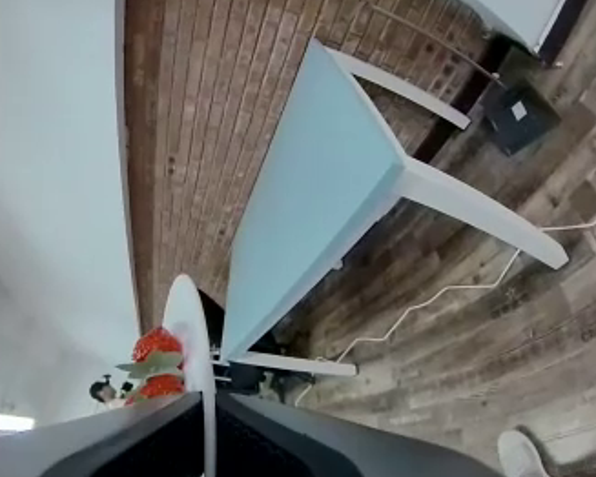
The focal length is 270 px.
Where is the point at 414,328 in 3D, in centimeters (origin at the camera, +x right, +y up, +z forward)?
(53.0, -38.5, 121.7)

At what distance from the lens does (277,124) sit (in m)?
1.176

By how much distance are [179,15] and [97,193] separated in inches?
37.57

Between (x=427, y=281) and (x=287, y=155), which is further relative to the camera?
(x=427, y=281)

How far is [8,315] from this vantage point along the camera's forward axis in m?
1.915

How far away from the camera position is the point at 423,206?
4.409 feet

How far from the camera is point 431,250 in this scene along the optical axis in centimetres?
125.0

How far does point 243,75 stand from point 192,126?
322 mm

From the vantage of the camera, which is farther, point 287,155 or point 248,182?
point 248,182

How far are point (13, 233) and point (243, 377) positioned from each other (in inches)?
80.03

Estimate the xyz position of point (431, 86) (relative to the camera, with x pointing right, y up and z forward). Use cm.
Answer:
(57.0, 61.1, 108.4)

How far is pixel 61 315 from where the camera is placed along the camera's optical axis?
2.415 metres

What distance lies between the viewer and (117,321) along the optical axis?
245.2 cm

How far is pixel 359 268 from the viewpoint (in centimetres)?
170.8

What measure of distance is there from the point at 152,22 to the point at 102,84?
298mm

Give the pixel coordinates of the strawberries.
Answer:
(154, 346)

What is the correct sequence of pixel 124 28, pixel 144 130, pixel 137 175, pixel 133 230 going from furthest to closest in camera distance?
pixel 133 230 > pixel 137 175 > pixel 144 130 > pixel 124 28

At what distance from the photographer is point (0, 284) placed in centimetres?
178.2
